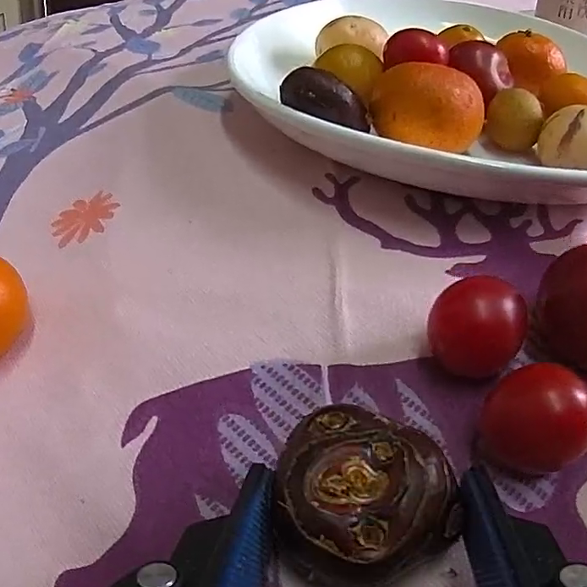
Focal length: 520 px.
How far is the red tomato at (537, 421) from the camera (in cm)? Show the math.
Actual size: about 2.8 cm
Edges: (537, 363), (537, 473)
Size in the image = 473 - 363 = 110 px
Distance = focal length * actual size / size in the image = 520 * 2.8 / 110 = 13.2 cm
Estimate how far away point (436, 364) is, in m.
0.157
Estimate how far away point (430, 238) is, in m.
0.192
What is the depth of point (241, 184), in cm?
20.6
